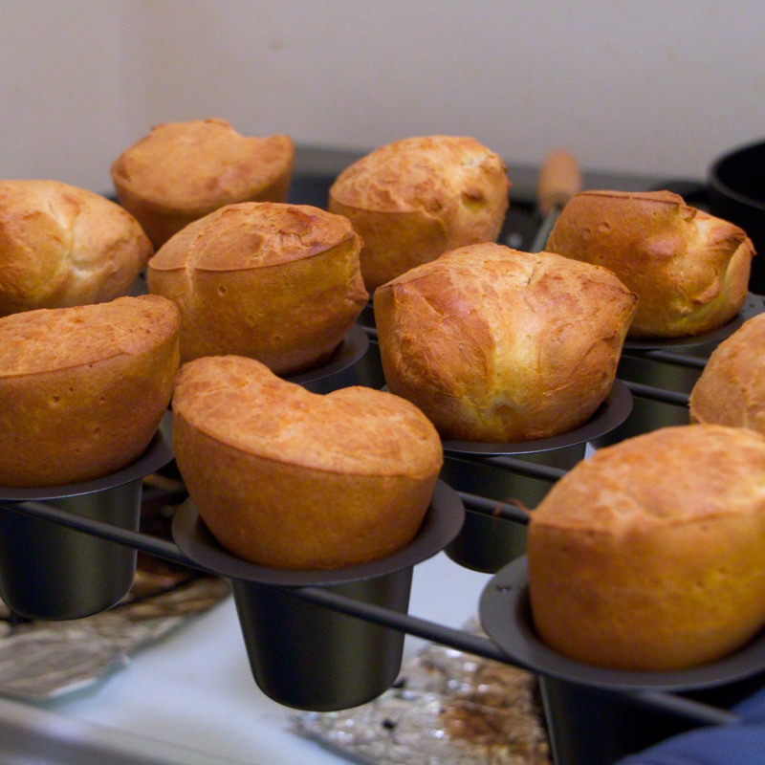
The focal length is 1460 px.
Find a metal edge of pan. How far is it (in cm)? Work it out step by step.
Position in the image: (244, 570)
Edges: (184, 553), (459, 530)
Size in pixels = sqrt((459 - 184)^2 + (553 - 530)^2) = 276 px
Actual size: about 7.4 cm
Depth = focal length * actual size / size in pixels = 1460 * 7.4 / 276 = 39.1 cm
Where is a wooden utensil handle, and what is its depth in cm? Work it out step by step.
Position in the image: (557, 181)
Edges: (545, 215), (568, 152)
Size in pixels = sqrt((568 - 545)^2 + (215 - 152)^2) = 67 px
Actual size: about 3.7 cm
Depth = focal length * actual size / size in pixels = 1460 * 3.7 / 67 = 80.6 cm
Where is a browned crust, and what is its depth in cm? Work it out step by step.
Position in the image: (301, 466)
Edges: (175, 424), (426, 506)
Size in pixels = sqrt((426 - 175)^2 + (506 - 424)^2) = 264 px
Actual size: about 6.9 cm
Depth = focal length * actual size / size in pixels = 1460 * 6.9 / 264 = 38.2 cm
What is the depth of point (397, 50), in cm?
101.9
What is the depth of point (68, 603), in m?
0.472
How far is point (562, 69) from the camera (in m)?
0.962
